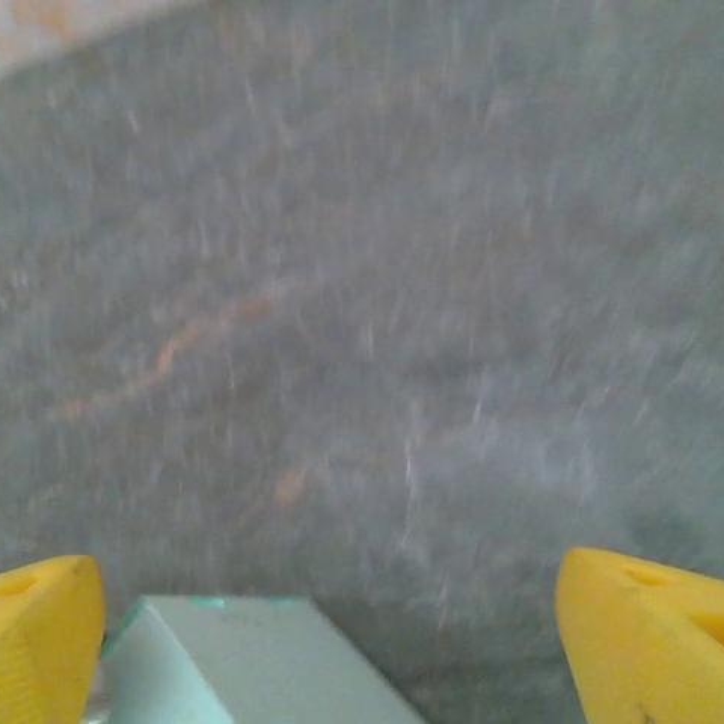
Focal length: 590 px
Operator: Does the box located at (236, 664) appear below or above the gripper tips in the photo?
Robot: The box located at (236, 664) appears below the gripper tips in the photo.
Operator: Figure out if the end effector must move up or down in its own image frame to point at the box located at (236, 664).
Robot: Per the wrist feed, pointing the jaws at the box located at (236, 664) needs a move down.
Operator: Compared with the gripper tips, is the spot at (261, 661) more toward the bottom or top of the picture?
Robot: The spot at (261, 661) is nearer the bottom of the picture than the gripper tips.
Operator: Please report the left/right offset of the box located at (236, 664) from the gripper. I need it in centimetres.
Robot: The arm's lateral step to align the jaws with the box located at (236, 664) is 2.6 centimeters to the left.
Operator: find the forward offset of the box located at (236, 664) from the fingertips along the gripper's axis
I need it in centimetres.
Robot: The approach-axis offset between the TCP and the box located at (236, 664) is 4.4 centimeters.
